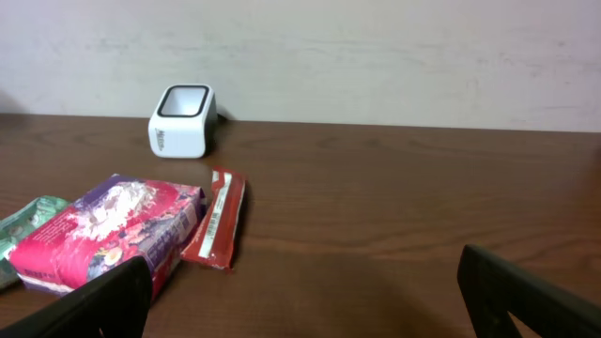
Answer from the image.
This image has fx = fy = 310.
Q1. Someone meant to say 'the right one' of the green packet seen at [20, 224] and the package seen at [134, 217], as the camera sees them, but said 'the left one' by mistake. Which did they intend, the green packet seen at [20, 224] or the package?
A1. The package.

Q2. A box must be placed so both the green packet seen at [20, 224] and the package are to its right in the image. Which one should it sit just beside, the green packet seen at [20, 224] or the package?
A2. The green packet.

